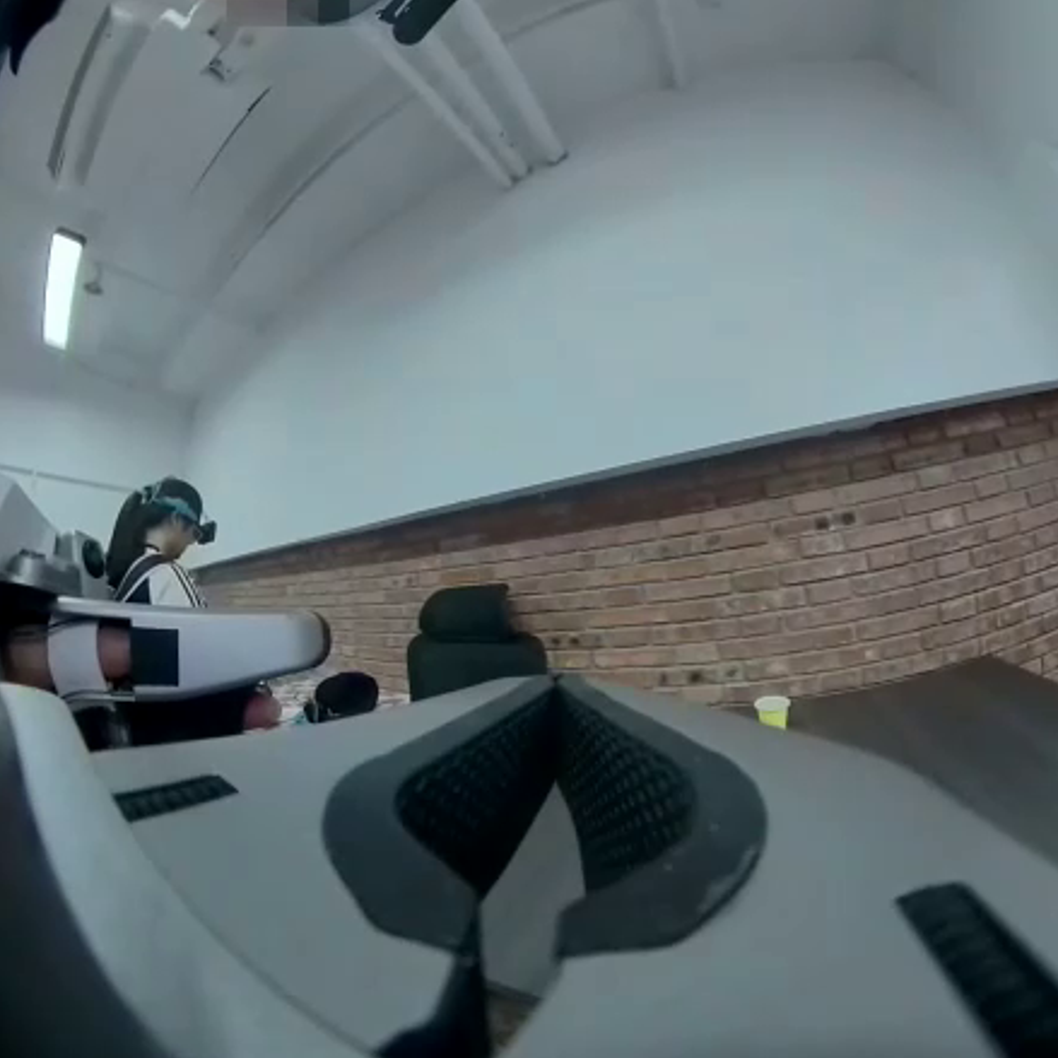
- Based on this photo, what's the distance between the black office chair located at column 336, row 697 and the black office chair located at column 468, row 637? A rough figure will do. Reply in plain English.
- The black office chair located at column 468, row 637 lies at a distance from the black office chair located at column 336, row 697 of about 18 in.
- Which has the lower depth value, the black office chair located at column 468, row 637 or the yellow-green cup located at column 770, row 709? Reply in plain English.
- Checking the black office chair located at column 468, row 637 against the yellow-green cup located at column 770, row 709, the one with less depth is the yellow-green cup.
